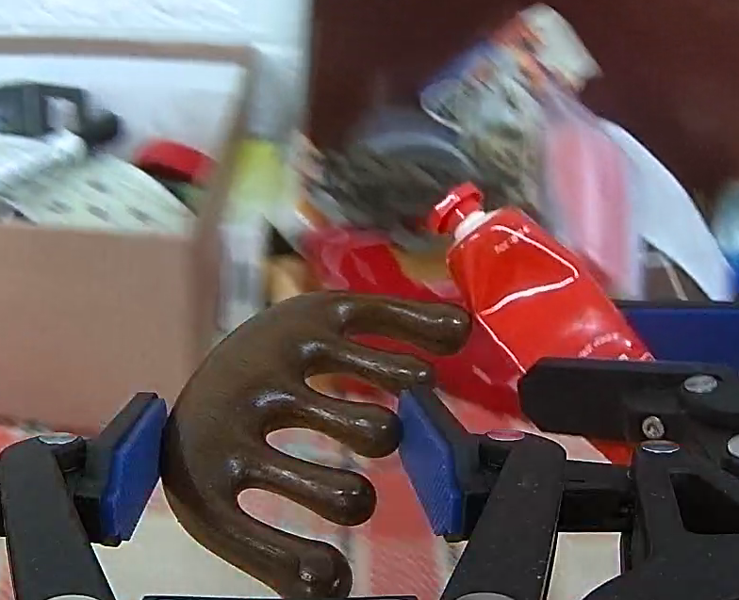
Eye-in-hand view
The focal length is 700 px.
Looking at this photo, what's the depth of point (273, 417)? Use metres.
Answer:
0.145
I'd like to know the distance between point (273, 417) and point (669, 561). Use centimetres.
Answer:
9.2
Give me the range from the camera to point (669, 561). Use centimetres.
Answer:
7.0
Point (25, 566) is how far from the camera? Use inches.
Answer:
2.6
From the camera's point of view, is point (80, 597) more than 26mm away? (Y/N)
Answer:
Y
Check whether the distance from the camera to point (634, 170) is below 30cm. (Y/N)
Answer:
N
